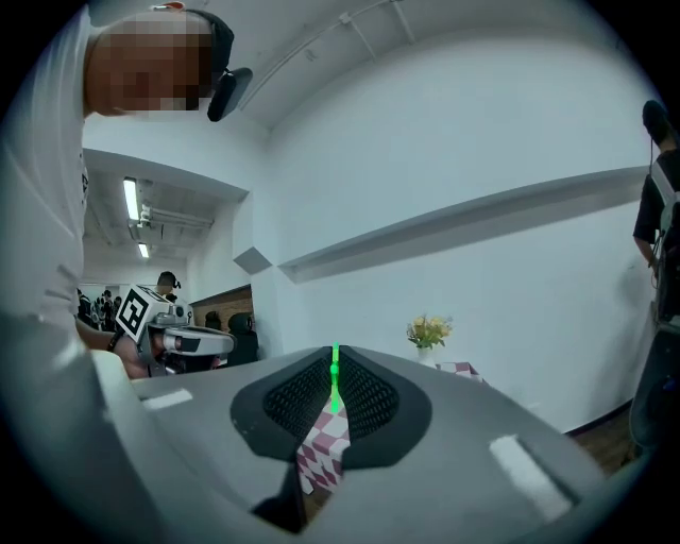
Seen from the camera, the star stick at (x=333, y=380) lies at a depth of 99mm.
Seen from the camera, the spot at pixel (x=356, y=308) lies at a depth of 971mm.
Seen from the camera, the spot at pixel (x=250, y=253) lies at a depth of 1129mm.
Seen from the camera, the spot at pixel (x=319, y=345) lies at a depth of 1130mm.
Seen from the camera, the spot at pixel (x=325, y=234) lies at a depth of 922mm.
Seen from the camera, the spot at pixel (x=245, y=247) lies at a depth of 1122mm.
